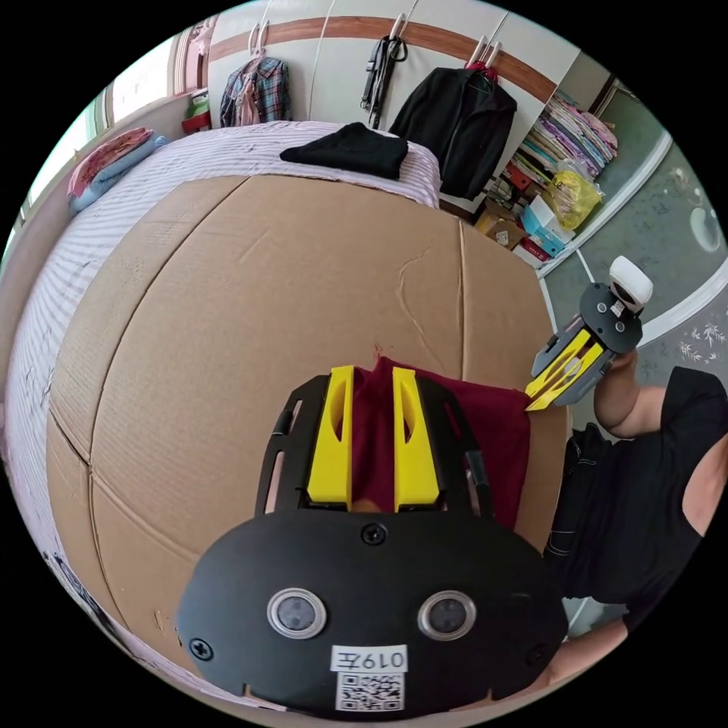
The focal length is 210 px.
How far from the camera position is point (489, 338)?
55.0cm

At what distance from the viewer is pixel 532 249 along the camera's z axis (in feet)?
5.905

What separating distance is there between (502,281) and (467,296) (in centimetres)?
21.9

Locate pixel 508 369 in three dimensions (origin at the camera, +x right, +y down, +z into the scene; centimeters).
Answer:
(40.6, -0.2, 53.6)

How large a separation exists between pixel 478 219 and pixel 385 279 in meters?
2.195

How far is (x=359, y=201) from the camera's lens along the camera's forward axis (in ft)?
2.052

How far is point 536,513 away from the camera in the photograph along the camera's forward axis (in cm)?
44.7

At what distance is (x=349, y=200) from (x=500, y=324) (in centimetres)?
66.1

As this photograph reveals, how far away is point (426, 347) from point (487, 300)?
0.297 m

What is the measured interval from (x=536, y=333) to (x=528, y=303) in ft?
0.413

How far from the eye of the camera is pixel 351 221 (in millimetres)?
585

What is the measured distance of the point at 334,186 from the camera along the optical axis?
0.640 metres

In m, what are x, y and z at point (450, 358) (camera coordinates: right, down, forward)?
(0.210, -0.030, 0.510)

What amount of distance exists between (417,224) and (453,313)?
0.365 metres

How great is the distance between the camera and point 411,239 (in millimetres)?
601

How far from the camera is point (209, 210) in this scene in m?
0.522

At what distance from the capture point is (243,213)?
1.734 ft

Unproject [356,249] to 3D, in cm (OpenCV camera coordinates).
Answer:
(-2.9, -34.2, 55.3)
